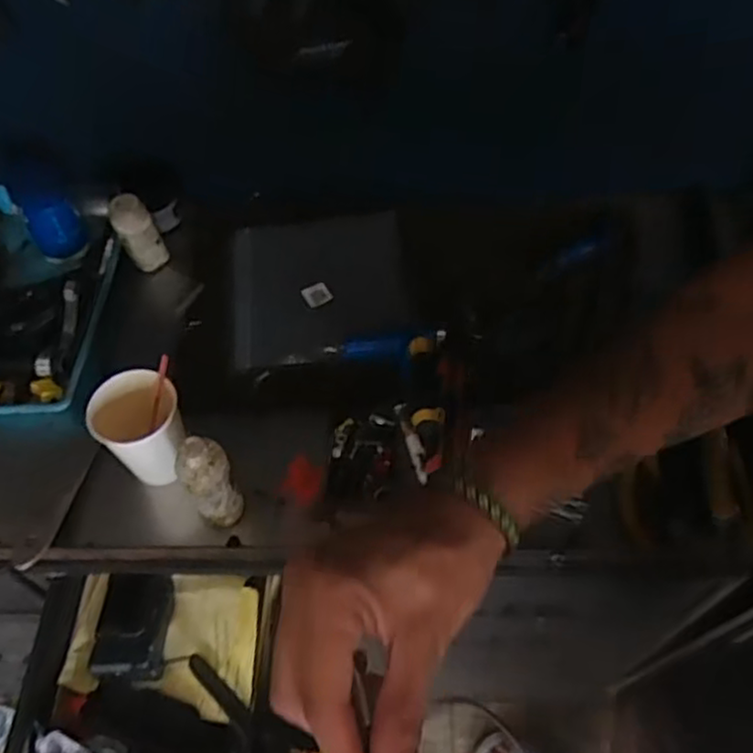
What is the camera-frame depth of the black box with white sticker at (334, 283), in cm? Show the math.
Opposite edges: (232, 303), (404, 283)
Actual size across the line of sight ≈ 18.2 cm
Size in pixels = √((404 − 232)² + (303 − 283)²) = 173 px
Focal length ≈ 710 px
Depth = focal length × actual size ÷ size in pixels = 710 × 18.2 ÷ 173 = 74.7 cm
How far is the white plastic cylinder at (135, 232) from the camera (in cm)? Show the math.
Opposite edges: (117, 195), (157, 270)
Actual size across the line of sight ≈ 8.8 cm
Size in pixels = √((157 − 117)² + (270 − 195)²) = 85 px
Depth = focal length × actual size ÷ size in pixels = 710 × 8.8 ÷ 85 = 73.5 cm
